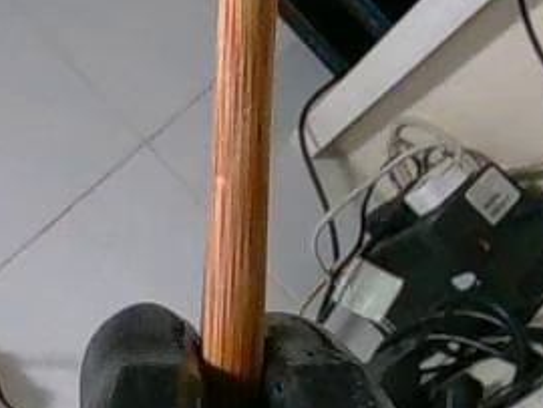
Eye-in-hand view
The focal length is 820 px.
pixel (x=447, y=252) depth value: 26 in
Distance (pixel (x=1, y=288), pixel (x=356, y=384)): 31 in
depth to pixel (x=268, y=376): 3 in
line length pixel (x=389, y=256) to pixel (x=501, y=376): 6 in
depth reading for pixel (x=13, y=392): 31 in
viewer distance to pixel (x=1, y=288): 32 in
pixel (x=356, y=384) depth value: 3 in
depth to pixel (x=389, y=256): 28 in
